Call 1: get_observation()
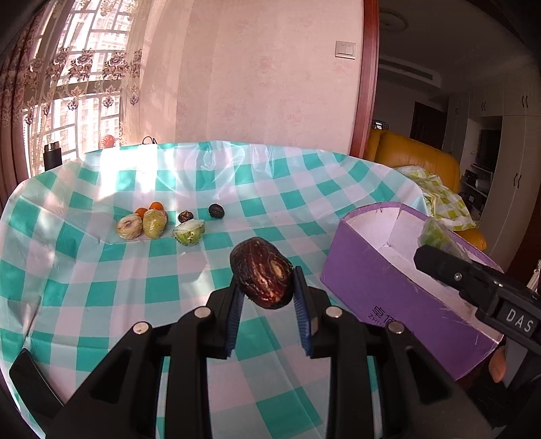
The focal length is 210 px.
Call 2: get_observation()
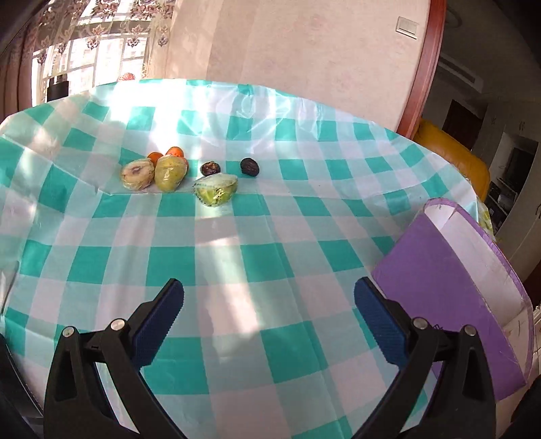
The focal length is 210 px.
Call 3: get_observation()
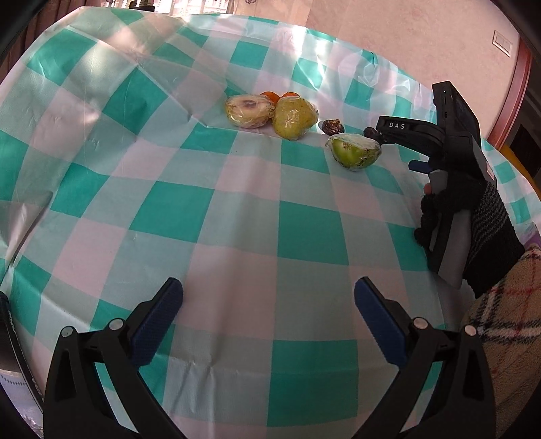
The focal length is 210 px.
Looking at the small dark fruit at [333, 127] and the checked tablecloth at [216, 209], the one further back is the small dark fruit.
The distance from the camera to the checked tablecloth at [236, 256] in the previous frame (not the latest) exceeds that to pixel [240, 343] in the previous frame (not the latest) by 7.8 cm.
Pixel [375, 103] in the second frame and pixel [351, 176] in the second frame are 45.3 cm apart.
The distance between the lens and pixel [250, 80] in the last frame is 28.9 cm.
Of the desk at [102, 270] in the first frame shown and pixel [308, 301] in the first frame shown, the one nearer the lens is pixel [308, 301] in the first frame shown.
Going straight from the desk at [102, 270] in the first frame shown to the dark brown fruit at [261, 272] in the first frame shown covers 35.6 cm.
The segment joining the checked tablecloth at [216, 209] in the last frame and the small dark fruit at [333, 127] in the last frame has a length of 22.8 cm.
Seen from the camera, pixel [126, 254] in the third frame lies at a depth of 11.6 cm.
